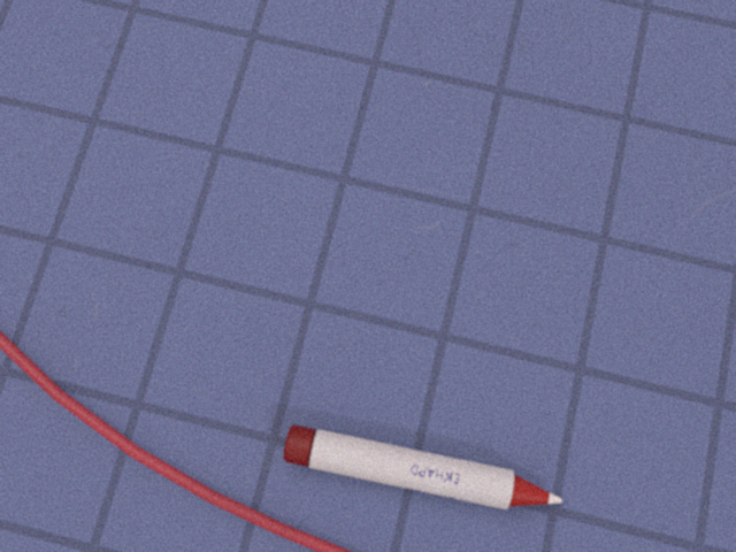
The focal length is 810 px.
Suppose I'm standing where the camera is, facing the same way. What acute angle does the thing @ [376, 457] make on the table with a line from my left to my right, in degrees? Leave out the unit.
12

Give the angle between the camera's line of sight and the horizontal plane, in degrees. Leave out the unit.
76

